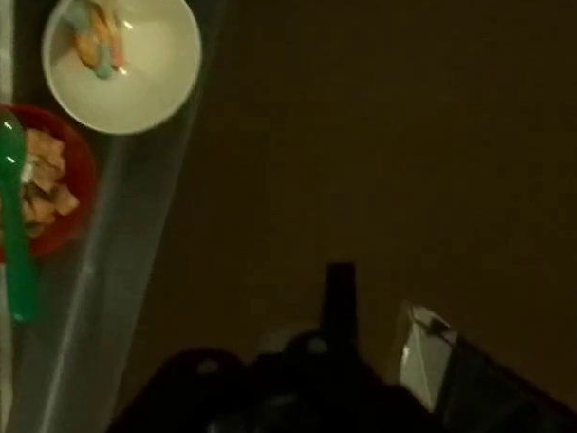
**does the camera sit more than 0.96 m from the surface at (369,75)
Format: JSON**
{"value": false}

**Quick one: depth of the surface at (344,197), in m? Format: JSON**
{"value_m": 0.535}

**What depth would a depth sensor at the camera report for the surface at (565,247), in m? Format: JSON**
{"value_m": 0.404}

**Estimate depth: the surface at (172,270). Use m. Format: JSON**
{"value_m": 0.702}

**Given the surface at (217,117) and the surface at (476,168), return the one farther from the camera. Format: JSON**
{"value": "surface at (217,117)"}

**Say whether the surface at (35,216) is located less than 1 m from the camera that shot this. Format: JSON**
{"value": true}

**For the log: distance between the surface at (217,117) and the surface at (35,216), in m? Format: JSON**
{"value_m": 0.173}

